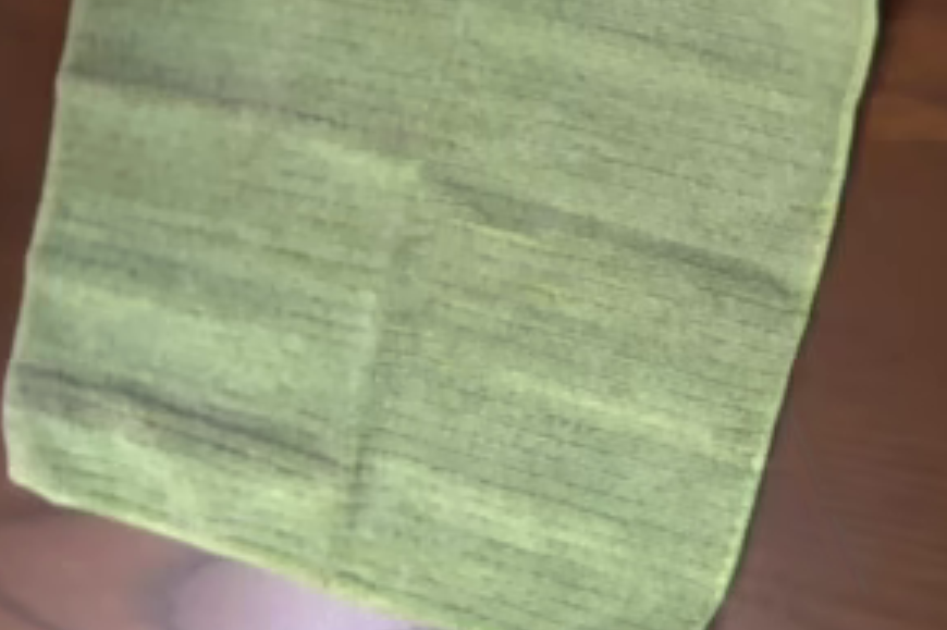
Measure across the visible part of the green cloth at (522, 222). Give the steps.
Physical size ~ 30.5 cm
Edge pixels: (56, 121), (816, 286)
Apparent size = sqrt((816 - 56)**2 + (286 - 121)**2) = 778 px
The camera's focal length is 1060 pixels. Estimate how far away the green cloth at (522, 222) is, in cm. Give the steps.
Distance = focal length * physical size / apparent size = 1060 * 30.5 / 778 = 41.6 cm
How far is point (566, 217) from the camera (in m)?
0.386
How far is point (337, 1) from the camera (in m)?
0.396
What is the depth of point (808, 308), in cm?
37.1
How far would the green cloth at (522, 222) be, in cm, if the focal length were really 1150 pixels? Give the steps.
Distance = focal length * physical size / apparent size = 1150 * 30.5 / 778 = 45.1 cm
